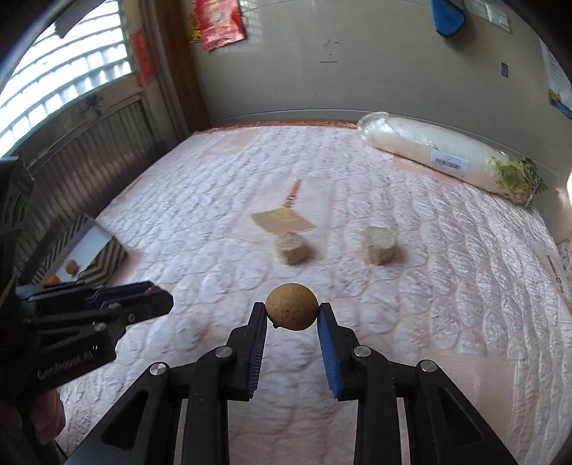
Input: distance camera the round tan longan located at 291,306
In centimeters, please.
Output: 11.1 centimeters.
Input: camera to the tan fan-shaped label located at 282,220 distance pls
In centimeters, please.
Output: 23.7 centimeters.
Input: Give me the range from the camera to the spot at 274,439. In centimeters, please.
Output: 10.4 centimeters.
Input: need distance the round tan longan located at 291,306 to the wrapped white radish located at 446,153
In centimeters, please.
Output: 30.4 centimeters.
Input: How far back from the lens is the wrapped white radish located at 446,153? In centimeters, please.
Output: 22.7 centimeters.
